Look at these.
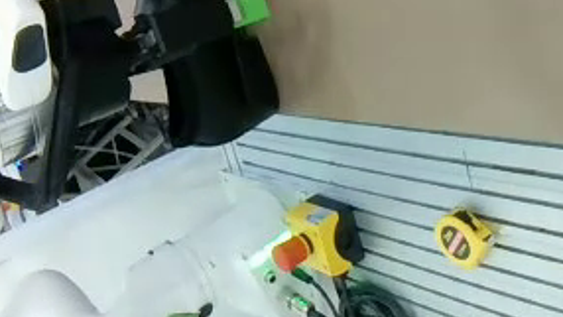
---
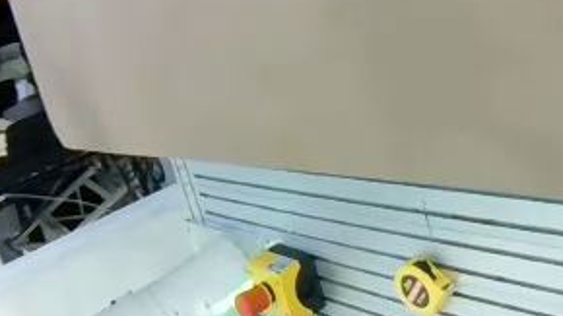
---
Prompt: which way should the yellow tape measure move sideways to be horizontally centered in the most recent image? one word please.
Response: Left

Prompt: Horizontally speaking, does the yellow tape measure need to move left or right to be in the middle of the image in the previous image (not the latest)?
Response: Left

